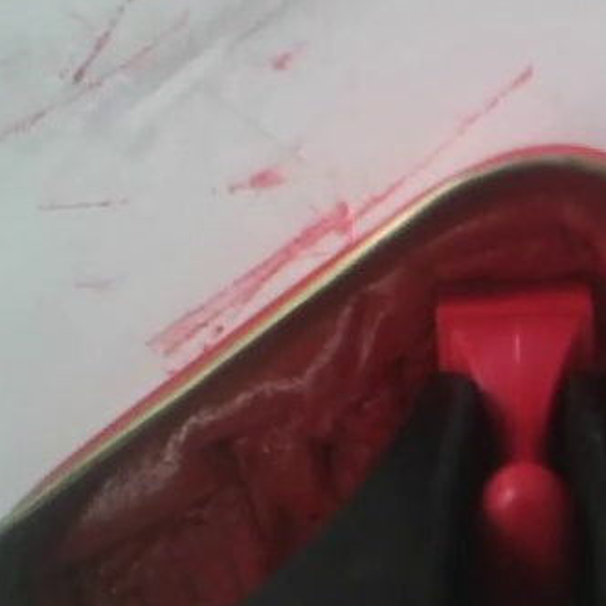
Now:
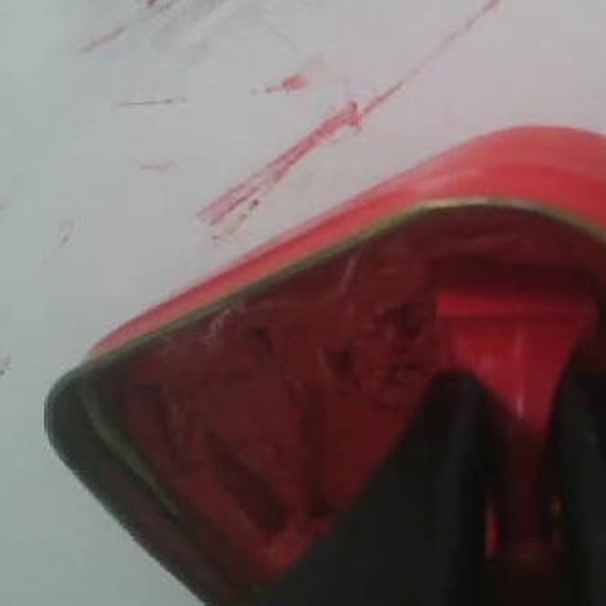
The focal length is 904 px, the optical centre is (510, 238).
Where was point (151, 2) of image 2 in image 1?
[78, 78]
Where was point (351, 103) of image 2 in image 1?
[340, 205]
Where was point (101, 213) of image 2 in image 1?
[29, 342]
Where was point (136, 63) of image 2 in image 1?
[63, 155]
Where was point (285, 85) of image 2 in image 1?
[254, 182]
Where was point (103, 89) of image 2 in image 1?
[23, 188]
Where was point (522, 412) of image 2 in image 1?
moved
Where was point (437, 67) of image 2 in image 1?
[452, 159]
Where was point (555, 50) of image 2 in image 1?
out of view
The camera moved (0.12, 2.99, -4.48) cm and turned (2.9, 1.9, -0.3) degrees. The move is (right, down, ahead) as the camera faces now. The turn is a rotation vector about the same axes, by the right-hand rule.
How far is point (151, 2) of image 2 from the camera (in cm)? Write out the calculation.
Match in image 1: (78, 78)
Lens distortion: small
Without the rotation = (78, 78) rotated by (-2.9, -1.9, 0.3) degrees = (45, 120)
Shift in y = 120 - 2 = 118 px
Pixels from centre = 120 - 238 = -118 px
Depth = (focal length * move down - pixels from centre * move ahead) / shift = (904 * 2.99 - (-118) * (-4.48)) / 118 = (2702.96 - 528.64) / 118 = 2174.32 / 118 = 18.4 cm
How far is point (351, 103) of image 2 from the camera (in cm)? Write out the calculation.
Match in image 1: (340, 205)
Lens distortion: small
Without the rotation = (340, 205) rotated by (-2.9, -1.9, 0.3) degrees = (309, 250)
Shift in y = 250 - 103 = 147 px
Pixels from centre = 250 - 238 = 12 px
Depth = (focal length * move down - pixels from centre * move ahead) / shift = (904 * 2.99 - 12 * (-4.48)) / 147 = (2702.96 - (-53.76)) / 147 = 2756.72 / 147 = 18.8 cm
